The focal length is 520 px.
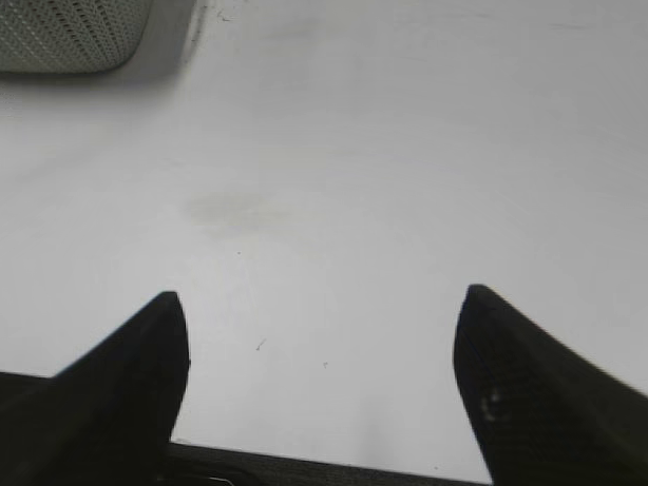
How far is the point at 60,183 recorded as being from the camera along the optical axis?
0.339 metres

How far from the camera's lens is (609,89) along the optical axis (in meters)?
0.355

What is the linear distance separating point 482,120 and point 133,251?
0.796 ft

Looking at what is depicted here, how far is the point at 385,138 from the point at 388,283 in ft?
0.331

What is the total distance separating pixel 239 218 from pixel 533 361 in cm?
25.7

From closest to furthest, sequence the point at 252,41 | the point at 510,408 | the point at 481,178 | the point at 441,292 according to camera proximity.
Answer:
the point at 510,408 < the point at 441,292 < the point at 481,178 < the point at 252,41

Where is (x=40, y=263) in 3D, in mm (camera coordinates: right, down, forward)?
(-172, 12, 319)

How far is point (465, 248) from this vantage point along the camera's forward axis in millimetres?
315

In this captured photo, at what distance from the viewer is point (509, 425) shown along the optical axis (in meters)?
0.095

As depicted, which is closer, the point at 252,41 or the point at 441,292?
the point at 441,292

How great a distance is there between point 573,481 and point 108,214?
313 mm

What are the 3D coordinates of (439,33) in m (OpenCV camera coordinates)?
(0.085, -0.155, 0.377)

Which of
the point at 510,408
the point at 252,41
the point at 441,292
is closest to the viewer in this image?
the point at 510,408

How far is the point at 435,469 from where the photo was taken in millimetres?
272

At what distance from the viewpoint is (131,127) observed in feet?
1.160

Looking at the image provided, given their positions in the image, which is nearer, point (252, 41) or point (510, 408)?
point (510, 408)

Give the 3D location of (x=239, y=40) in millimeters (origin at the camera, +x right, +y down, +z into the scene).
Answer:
(-63, -150, 379)

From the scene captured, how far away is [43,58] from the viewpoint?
332 millimetres

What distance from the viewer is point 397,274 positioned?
31.0 centimetres

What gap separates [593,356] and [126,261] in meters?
0.276

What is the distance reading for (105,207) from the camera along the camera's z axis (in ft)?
1.089

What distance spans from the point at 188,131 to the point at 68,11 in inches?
3.80
